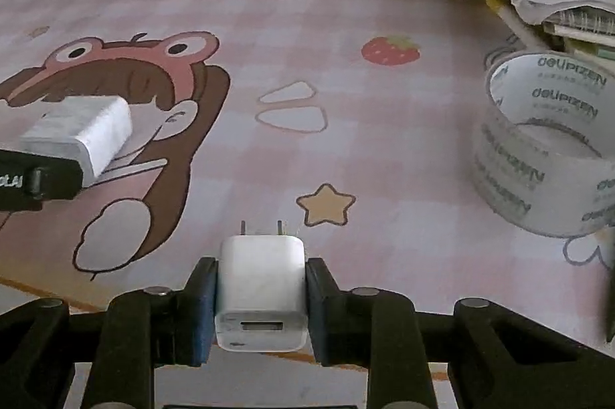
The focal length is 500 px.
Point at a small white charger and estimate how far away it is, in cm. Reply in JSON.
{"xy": [259, 291], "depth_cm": 12.5}
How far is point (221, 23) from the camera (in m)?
0.372
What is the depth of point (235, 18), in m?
0.377
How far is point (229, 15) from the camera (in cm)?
38.4
